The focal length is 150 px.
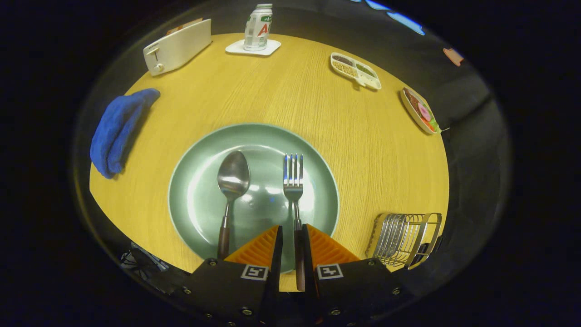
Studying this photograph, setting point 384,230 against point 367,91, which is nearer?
point 384,230

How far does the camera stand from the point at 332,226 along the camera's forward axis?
0.154 meters

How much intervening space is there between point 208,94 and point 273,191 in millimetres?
215

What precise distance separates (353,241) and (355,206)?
0.217 feet

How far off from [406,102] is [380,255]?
0.479m

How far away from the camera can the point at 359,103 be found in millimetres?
263

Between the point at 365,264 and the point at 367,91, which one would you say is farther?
the point at 367,91

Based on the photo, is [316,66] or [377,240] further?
[316,66]

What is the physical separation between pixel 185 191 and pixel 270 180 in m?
0.112

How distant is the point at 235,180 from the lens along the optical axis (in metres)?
0.154

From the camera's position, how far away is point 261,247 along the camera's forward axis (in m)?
0.099

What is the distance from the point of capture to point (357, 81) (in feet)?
0.895

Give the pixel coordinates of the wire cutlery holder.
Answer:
[404, 239]

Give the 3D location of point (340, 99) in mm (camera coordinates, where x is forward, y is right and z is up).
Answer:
(251, 91, 150)

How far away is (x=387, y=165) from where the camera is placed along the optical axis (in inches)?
9.38

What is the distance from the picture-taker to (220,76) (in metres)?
0.202

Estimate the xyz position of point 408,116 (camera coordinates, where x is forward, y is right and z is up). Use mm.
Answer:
(320, 352, 175)

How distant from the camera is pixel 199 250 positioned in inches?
4.37
